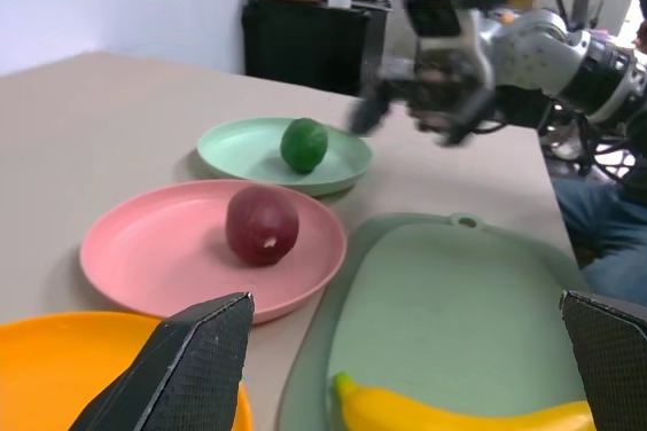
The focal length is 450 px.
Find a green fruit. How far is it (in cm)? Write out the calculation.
Position in the image: (305, 145)
Edges: (291, 170), (316, 121)
Apparent size = √((316 - 291)² + (170 - 121)²) = 55 px
Physical size ≈ 6.1 cm
Depth = focal length × physical size / apparent size = 450 × 6.1 / 55 = 49.9 cm
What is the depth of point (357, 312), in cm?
32.4
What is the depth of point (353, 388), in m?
0.254
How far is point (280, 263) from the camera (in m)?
0.360
